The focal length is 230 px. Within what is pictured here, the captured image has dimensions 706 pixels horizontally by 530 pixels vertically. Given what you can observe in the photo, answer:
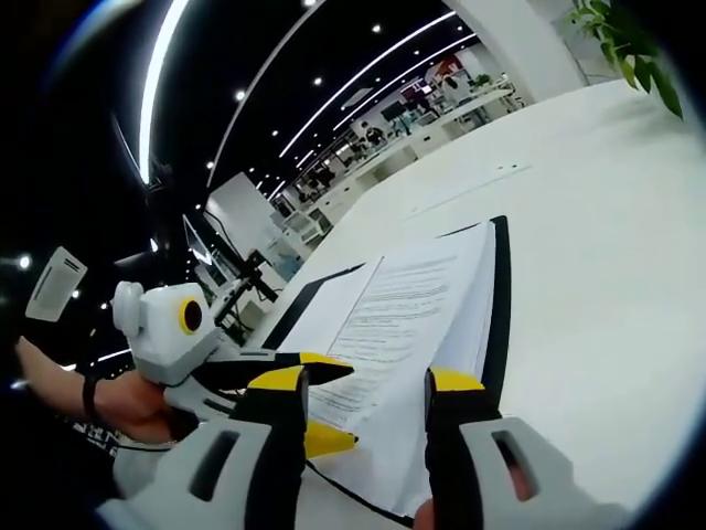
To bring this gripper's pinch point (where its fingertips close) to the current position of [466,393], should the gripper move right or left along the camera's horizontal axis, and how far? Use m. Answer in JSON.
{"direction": "right", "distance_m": 0.038}

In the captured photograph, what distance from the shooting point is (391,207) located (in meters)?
0.620

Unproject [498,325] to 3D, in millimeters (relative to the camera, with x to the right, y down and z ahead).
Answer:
(107, 43, 158)

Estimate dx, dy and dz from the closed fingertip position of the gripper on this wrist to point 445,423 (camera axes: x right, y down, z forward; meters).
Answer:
(0.025, -0.009, -0.061)

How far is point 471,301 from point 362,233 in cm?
45.1

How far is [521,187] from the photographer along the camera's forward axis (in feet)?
0.876

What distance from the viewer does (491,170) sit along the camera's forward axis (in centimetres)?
37.3

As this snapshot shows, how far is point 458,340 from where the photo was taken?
0.166 m

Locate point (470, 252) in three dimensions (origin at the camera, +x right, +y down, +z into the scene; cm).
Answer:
(12.0, -2.0, 23.8)

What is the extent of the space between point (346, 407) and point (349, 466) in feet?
0.194

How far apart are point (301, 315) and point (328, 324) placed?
13.5cm

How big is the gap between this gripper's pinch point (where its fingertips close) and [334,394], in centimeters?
10.7

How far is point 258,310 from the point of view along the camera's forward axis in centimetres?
187.9

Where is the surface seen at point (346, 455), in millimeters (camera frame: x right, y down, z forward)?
(-11, 144, 139)

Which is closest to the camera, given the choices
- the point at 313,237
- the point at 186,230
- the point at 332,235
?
the point at 186,230

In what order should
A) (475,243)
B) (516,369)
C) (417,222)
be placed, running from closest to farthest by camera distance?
(516,369) → (475,243) → (417,222)

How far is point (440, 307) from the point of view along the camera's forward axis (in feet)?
0.683

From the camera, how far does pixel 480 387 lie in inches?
3.17

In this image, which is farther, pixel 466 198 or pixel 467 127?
pixel 467 127

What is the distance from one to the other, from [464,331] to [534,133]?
52.7 cm

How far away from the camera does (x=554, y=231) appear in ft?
0.570

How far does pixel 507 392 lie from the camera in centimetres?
11.4

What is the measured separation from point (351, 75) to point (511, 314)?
5.533 metres

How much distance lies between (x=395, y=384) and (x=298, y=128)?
580.7 cm

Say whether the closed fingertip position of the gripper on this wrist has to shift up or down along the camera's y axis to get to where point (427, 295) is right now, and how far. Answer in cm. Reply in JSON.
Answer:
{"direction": "up", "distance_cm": 3.6}

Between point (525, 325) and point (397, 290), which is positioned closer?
point (525, 325)
